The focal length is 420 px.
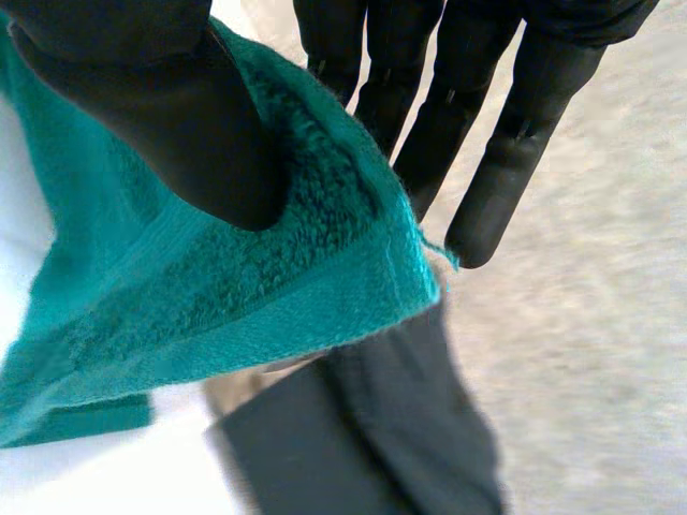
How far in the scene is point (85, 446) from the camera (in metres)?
0.289

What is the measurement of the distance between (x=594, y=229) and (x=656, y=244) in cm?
7.5

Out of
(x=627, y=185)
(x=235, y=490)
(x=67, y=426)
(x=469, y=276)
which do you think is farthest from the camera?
(x=469, y=276)

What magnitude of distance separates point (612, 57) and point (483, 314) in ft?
1.305

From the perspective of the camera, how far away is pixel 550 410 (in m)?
0.666

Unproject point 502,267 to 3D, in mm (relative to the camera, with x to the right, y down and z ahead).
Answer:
(253, 21, 654)

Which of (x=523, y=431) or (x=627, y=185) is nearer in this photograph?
(x=627, y=185)

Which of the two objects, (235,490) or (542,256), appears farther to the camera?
(542,256)

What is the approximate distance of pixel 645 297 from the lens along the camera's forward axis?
575mm

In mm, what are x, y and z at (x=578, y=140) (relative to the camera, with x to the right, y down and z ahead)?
(326, -156, 573)

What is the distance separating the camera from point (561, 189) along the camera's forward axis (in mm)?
595

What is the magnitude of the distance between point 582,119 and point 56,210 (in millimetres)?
616

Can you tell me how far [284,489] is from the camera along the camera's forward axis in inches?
12.09

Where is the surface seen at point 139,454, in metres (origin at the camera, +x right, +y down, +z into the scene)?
(-0.151, 0.151, 0.315)

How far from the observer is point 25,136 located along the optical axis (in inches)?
13.31

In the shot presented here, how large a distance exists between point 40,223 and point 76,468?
18.3 cm

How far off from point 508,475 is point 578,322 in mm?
305

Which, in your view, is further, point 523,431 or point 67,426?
point 523,431

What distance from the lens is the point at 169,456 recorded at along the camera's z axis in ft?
1.086

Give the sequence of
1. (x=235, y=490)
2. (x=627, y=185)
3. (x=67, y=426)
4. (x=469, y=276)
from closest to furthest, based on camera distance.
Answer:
(x=67, y=426) < (x=235, y=490) < (x=627, y=185) < (x=469, y=276)

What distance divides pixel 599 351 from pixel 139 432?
0.611 metres

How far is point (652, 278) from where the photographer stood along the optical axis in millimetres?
567

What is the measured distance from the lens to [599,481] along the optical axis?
654 millimetres
